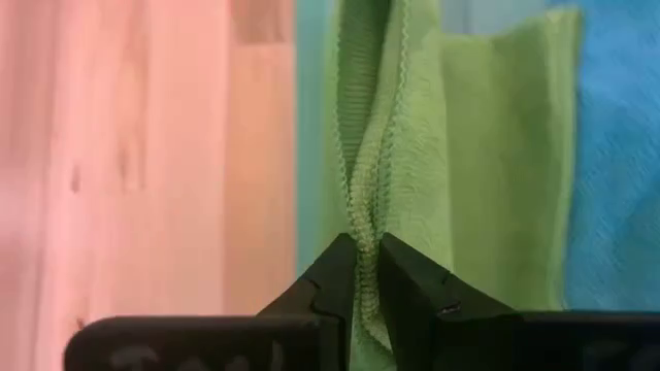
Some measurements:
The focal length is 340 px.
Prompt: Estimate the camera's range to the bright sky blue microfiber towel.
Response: Around 12.9 centimeters.

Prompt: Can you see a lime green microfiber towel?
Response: Yes.

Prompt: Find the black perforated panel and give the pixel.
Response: I can't see the black perforated panel here.

